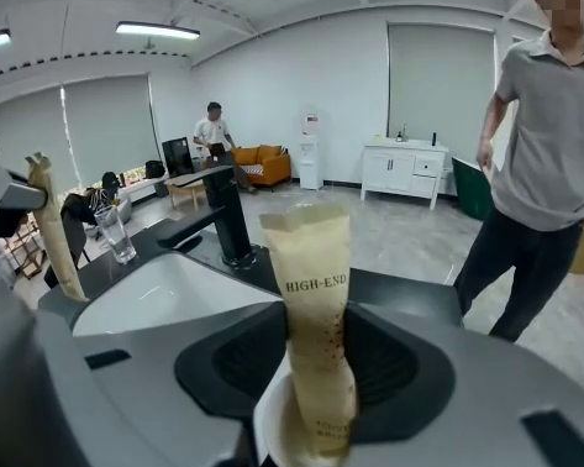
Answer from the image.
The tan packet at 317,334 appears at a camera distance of 10 centimeters.
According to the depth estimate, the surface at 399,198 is 229 centimeters from the camera.
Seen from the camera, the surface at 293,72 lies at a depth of 233 centimeters.
